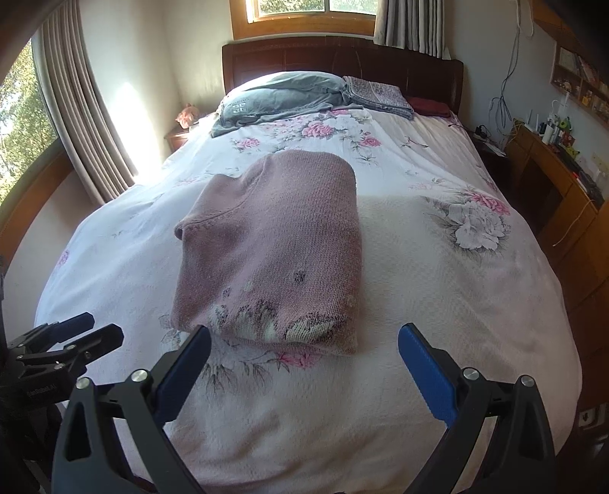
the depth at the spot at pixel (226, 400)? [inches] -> Approximately 8.3 in.
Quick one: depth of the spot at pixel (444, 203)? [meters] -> 0.412 m or so.
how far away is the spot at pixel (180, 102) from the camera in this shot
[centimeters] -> 154.4 cm.
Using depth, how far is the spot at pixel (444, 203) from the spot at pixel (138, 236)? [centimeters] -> That's roughly 65.8 cm.
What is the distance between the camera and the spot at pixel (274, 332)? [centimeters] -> Roughly 20.6 cm.
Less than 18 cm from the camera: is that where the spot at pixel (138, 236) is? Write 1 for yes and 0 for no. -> 0
